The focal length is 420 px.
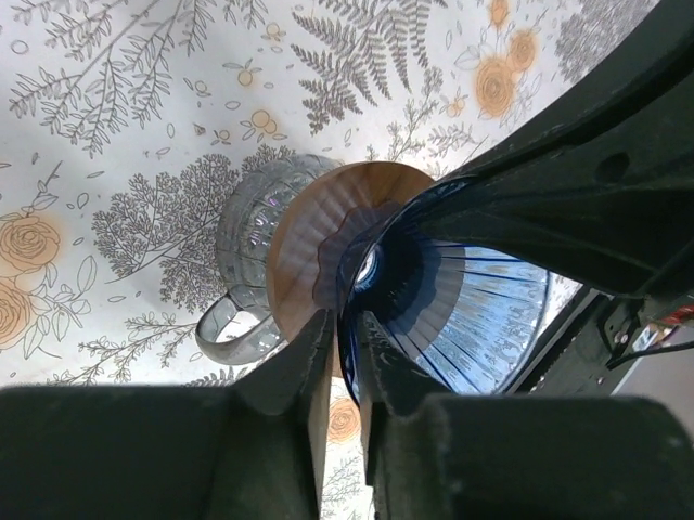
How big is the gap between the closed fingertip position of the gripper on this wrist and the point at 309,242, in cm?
3.9

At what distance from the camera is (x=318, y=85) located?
27.0cm

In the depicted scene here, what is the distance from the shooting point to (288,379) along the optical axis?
83 millimetres

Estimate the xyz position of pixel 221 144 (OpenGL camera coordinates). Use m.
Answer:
(-0.075, 0.071, -0.249)

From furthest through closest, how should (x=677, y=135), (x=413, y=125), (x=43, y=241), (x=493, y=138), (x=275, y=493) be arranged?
(x=493, y=138), (x=413, y=125), (x=43, y=241), (x=677, y=135), (x=275, y=493)

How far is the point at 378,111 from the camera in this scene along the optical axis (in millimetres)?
293

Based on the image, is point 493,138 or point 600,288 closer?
point 600,288

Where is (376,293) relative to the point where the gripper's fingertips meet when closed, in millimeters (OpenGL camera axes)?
(15, 6, -50)

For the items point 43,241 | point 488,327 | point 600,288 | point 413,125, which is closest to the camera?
point 600,288

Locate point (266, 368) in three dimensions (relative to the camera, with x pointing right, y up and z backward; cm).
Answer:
(-1.8, -2.2, -9.0)

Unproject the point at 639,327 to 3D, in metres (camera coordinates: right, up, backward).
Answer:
(0.340, -0.075, -0.489)

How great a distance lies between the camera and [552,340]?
1.441 feet

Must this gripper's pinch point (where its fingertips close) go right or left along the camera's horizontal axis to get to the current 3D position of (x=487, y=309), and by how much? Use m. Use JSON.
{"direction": "right", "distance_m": 0.063}

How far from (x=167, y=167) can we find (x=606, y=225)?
217 mm

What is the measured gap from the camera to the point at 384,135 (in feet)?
0.981

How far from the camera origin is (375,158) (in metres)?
0.299

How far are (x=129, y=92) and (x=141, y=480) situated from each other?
243 millimetres

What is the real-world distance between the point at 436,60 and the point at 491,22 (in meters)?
0.062

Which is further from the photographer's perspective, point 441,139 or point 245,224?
point 441,139

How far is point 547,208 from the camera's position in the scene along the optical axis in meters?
0.126

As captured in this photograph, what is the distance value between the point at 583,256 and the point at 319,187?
0.100 m

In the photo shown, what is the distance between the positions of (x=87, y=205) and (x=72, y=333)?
0.072 m

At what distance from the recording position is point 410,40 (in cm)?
29.4

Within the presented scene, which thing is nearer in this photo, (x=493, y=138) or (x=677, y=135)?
(x=677, y=135)

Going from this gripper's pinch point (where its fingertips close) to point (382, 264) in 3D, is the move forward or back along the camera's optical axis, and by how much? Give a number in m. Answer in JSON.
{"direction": "forward", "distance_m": 0.050}

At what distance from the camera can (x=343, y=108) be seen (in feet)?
0.921

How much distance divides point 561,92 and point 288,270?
1.092 feet
